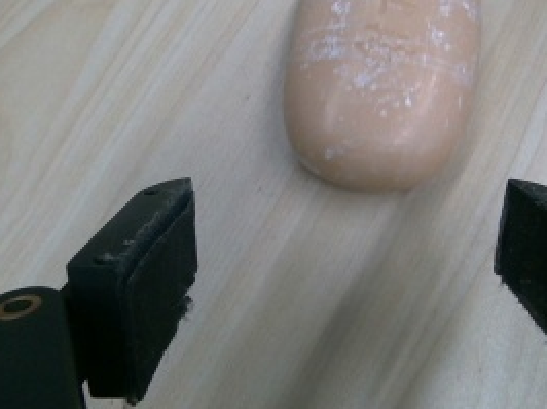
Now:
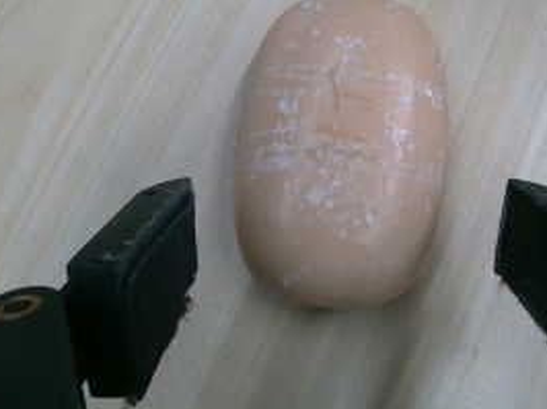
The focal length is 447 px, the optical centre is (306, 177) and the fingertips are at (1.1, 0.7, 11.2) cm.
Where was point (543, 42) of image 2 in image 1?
out of view
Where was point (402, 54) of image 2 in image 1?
out of view
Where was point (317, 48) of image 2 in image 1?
out of view
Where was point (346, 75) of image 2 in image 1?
out of view
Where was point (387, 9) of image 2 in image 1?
out of view
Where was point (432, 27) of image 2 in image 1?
out of view
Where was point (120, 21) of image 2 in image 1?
out of view
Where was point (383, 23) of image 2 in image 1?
out of view
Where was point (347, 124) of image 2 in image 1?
[392, 24]
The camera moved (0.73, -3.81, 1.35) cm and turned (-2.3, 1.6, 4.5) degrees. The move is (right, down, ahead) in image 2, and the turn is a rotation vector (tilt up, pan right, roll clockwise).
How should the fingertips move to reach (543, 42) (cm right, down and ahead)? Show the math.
Same point in image 1: out of view, so can't triangulate
Depth ≈ 14.8 cm
Right of the camera = (x − centre x) × depth ÷ focal length = (543 − 306) × 14.8 ÷ 447 = 7.8 cm
Down from the camera = (y − centre y) × depth ÷ focal length = (42 − 177) × 14.8 ÷ 447 = -4.5 cm
From the fingertips = (right, down, depth) − fingertips = (7.8, -4.5, 14.8) − (1.1, 0.7, 11.2) = (6.7, -5.2, 3.6) cm
Between the fingers? no
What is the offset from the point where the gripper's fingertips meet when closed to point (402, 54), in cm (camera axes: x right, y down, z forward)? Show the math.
Same point in image 1: out of view, so can't triangulate
Depth ≈ 12.2 cm
Right of the camera = (x − centre x) × depth ÷ focal length = (402 − 306) × 12.2 ÷ 447 = 2.6 cm
Down from the camera = (y − centre y) × depth ÷ focal length = (54 − 177) × 12.2 ÷ 447 = -3.4 cm
From the fingertips = (right, down, depth) − fingertips = (2.6, -3.4, 12.2) − (1.1, 0.7, 11.2) = (1.5, -4.1, 1.0) cm
Between the fingers? no
